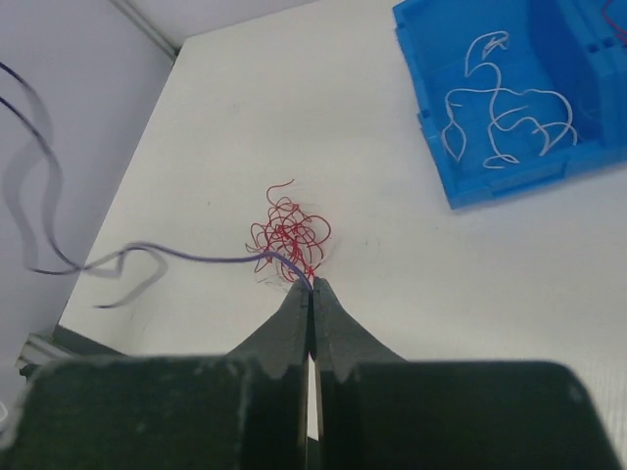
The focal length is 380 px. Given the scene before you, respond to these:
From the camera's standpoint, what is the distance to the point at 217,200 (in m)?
0.638

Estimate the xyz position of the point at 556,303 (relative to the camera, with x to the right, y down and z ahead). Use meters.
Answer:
(0.228, 0.059, 0.357)

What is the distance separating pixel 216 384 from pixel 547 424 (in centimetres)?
2.7

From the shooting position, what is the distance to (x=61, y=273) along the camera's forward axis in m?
0.801

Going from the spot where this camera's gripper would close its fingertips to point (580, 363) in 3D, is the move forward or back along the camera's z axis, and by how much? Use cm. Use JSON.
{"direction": "forward", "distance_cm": 18.2}

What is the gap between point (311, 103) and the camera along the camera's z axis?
617 millimetres

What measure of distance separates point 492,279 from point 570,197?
114 mm

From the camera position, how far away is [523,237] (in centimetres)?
39.1

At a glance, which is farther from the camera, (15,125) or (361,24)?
(15,125)

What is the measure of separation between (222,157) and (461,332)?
1.600 feet

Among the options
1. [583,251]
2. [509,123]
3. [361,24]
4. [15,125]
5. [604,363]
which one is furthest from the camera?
[15,125]

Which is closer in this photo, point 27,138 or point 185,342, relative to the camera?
point 185,342

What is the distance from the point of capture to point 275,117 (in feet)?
2.115

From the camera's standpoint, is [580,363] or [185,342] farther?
[185,342]

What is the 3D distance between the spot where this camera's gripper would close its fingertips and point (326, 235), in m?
0.361

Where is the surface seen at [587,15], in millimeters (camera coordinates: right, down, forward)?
(235, -194, 327)

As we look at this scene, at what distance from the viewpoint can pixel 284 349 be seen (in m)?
0.081

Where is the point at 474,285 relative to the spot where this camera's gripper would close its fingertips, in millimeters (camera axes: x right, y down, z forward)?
(168, 30, 248)

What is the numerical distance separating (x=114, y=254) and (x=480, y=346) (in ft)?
2.151

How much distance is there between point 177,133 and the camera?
773mm

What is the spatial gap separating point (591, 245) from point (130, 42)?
3.206 ft

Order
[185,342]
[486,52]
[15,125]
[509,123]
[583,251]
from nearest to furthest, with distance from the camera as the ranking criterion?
[583,251] < [509,123] < [486,52] < [185,342] < [15,125]

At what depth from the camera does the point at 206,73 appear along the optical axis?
2.643 feet

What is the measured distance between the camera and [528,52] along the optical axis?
458 mm

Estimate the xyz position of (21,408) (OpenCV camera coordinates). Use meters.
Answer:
(-0.024, 0.014, 0.032)

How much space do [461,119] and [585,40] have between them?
0.514 feet

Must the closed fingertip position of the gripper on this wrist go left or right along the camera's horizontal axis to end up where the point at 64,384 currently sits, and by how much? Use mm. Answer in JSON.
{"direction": "left", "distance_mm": 20}
